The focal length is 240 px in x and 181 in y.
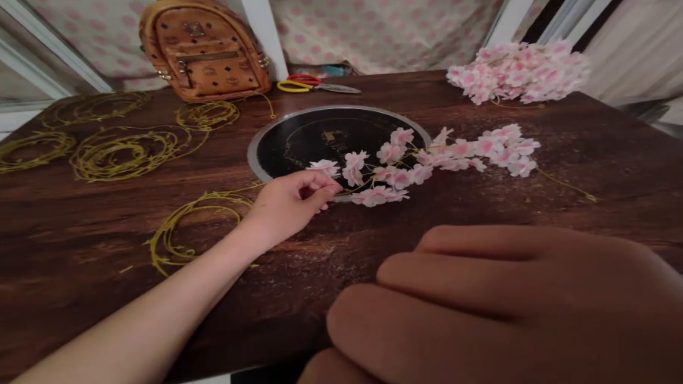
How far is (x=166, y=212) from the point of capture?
1.083 ft

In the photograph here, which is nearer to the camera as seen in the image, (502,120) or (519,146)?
(519,146)

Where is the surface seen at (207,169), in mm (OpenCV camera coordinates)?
(-208, -48, 378)

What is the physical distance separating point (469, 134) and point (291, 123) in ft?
1.097

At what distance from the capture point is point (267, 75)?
513 millimetres

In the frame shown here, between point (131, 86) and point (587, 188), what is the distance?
3.498 ft

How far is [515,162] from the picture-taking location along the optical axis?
0.332 m

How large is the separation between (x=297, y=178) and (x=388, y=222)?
133 millimetres

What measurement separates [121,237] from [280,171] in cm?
21.8

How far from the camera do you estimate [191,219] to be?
31.9 cm

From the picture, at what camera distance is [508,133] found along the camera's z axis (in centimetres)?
34.9

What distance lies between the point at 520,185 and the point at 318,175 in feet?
0.960

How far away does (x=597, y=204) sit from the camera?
0.305 metres

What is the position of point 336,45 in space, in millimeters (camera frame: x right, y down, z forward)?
(-13, -546, 634)

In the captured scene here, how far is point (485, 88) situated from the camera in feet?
1.469

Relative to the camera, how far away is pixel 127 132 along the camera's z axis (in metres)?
0.438

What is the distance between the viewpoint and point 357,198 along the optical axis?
0.974 ft

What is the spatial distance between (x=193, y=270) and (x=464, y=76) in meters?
0.600

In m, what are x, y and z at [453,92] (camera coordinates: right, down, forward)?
(0.261, -0.310, 0.523)
